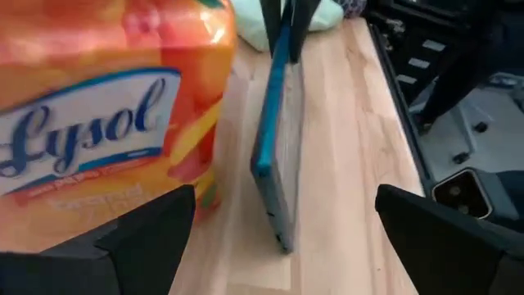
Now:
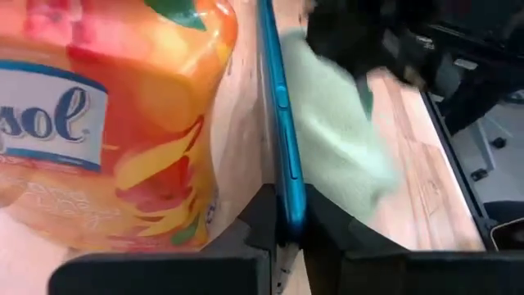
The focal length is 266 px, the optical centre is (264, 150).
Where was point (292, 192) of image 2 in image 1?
on the gripper
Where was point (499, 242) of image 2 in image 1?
[435, 197]
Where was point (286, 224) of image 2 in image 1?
on the gripper
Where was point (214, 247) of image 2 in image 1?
on the gripper
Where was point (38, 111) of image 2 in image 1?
moved
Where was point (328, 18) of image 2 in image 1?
out of view
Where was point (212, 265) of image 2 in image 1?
on the gripper
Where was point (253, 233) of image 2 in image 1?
on the gripper
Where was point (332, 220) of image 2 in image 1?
on the gripper
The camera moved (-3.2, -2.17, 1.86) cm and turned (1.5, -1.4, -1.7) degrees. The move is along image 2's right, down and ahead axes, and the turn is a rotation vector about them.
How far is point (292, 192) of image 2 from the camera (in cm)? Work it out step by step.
Same point in image 1: it moves with the camera, so can't triangulate
Estimated depth ~ 8.5 cm
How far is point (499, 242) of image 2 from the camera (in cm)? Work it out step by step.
Same point in image 1: (435, 197)
Lens distortion: small
Without the rotation = (435, 197) rotated by (-1.5, 1.4, 1.7) degrees = (444, 210)
Disparity in x = 444 - 499 = -55 px
Pixels from centre = 444 - 264 = 180 px
Depth = (focal length * move right - pixels from centre * move ahead) / disparity = (266 * (-3.2) - 180 * 1.86) / (-55) = (-851.2 - 334.8) / (-55) = -1186 / (-55) = 21.6 cm
